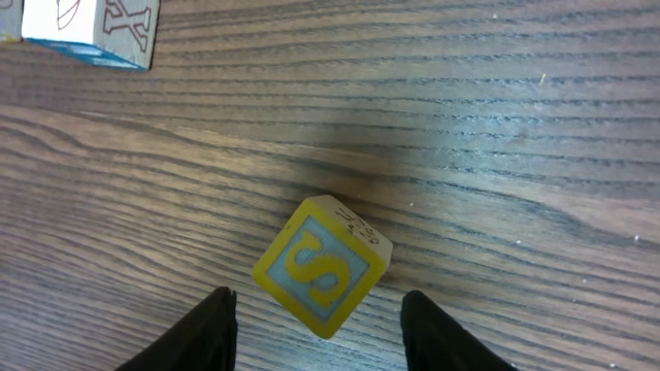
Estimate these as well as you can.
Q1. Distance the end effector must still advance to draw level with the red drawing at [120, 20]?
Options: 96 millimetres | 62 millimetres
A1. 62 millimetres

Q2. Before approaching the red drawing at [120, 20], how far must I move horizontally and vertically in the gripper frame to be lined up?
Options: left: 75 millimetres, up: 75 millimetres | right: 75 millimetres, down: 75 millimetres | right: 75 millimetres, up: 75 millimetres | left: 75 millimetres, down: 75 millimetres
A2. left: 75 millimetres, up: 75 millimetres

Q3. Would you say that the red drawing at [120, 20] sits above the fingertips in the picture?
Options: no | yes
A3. yes

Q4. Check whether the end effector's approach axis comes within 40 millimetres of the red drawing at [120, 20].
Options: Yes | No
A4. No

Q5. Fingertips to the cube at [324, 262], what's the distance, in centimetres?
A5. 1.6 centimetres

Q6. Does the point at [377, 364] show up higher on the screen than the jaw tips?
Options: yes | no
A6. no

